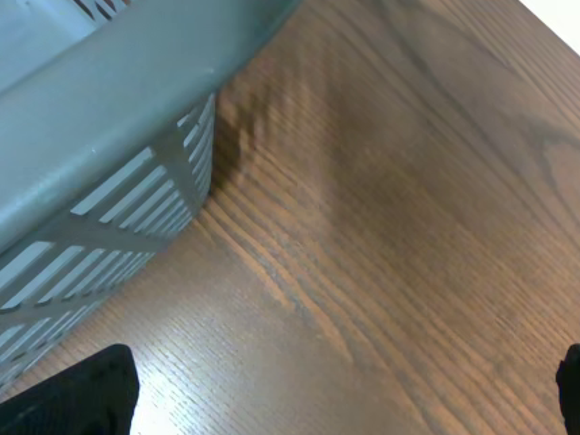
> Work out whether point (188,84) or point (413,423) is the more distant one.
point (413,423)
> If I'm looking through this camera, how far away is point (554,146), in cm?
~36.8 centimeters
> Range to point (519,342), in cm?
~33.7 centimeters
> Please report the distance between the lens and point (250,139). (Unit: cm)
~35.4 centimeters
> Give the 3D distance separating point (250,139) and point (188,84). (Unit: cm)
~26.7 centimeters
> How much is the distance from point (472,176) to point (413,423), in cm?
~20.5 centimeters
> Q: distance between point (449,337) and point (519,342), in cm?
~6.1 centimeters
